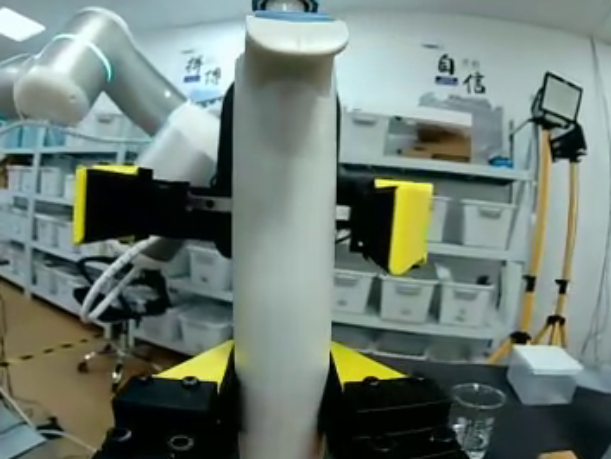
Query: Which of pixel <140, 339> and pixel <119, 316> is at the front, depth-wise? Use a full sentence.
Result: In the comparison between pixel <140, 339> and pixel <119, 316>, the closer to the camera is pixel <119, 316>.
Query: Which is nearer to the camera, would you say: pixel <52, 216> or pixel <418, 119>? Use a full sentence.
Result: Looking at pixel <52, 216> and pixel <418, 119>, what sits nearer the lens is pixel <418, 119>.
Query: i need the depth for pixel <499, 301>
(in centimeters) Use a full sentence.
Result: The camera is separated from pixel <499, 301> by 204 cm.
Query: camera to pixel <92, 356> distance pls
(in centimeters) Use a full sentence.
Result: From the viewpoint of this photo, pixel <92, 356> is 178 cm away.
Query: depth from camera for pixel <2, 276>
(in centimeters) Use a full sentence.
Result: The camera sees pixel <2, 276> at a depth of 287 cm.
